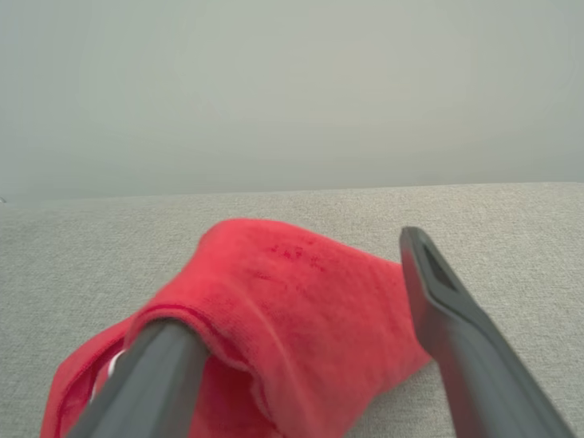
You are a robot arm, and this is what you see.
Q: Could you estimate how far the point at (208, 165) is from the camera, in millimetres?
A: 703 mm
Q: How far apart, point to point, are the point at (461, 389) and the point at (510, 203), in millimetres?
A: 382 mm
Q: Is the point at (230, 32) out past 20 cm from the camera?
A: Yes
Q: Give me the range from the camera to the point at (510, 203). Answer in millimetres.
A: 394 mm
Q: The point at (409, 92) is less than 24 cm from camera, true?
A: No
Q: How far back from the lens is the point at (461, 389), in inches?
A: 2.7 in
